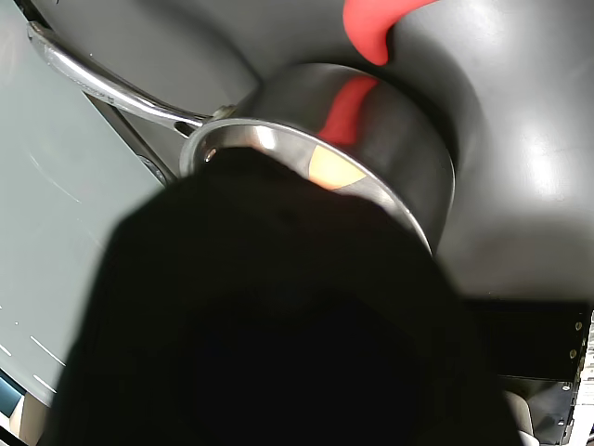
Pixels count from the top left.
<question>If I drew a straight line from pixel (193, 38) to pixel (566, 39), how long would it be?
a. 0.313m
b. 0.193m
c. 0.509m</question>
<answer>a</answer>
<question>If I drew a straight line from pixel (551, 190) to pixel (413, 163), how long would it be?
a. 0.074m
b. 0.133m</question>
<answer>b</answer>
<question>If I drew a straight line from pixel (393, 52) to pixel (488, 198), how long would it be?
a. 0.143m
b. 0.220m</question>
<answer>a</answer>
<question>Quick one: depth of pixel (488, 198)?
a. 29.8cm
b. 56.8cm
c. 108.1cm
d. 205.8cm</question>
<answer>a</answer>
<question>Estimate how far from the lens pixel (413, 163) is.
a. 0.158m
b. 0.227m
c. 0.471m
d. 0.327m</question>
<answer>b</answer>
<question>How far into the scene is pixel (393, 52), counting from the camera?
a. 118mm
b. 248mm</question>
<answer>b</answer>
